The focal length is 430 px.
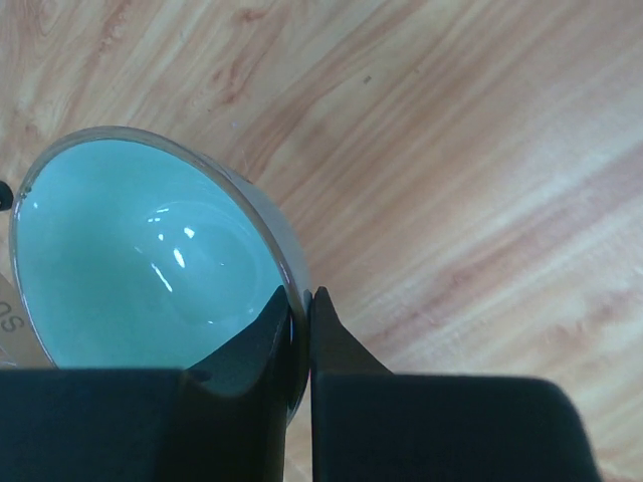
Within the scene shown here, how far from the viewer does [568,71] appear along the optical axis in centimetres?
19.3

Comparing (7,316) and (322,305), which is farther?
(7,316)

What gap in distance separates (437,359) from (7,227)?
1.134 feet

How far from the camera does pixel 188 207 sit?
0.542ft

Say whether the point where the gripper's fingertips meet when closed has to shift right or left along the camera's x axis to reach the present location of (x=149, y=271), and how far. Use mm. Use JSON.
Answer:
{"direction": "left", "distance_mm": 64}

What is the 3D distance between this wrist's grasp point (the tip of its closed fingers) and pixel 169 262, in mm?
62

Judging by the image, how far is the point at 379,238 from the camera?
244 millimetres

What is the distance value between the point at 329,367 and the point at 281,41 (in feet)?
0.667

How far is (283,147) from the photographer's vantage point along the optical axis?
9.81 inches

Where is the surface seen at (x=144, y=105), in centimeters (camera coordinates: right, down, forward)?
(-11.3, -8.6, 27.3)

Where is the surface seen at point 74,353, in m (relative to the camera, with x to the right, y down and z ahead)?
(-0.097, 0.044, 0.168)

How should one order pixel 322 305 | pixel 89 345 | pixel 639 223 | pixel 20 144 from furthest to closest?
pixel 20 144 → pixel 639 223 → pixel 89 345 → pixel 322 305

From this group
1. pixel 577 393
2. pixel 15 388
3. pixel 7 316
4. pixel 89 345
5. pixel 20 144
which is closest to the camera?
pixel 15 388

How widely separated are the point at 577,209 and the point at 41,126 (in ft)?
1.132

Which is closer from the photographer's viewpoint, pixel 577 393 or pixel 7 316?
pixel 577 393

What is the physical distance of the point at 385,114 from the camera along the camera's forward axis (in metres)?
0.225

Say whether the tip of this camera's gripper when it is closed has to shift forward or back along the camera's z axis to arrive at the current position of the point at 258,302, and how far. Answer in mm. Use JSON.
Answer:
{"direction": "forward", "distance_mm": 19}

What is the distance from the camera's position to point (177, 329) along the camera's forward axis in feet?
0.585

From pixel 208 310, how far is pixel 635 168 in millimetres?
199

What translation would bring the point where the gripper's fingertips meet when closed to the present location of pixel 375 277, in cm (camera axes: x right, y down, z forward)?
(3.7, 0.3, 10.2)

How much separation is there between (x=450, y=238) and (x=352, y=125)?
0.081 m

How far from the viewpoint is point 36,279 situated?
16.1 centimetres

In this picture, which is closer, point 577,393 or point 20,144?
point 577,393

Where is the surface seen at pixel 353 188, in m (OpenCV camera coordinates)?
(0.018, -0.029, 0.242)

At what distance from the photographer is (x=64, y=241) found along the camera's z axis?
161mm

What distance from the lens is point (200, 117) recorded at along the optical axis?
0.262 meters
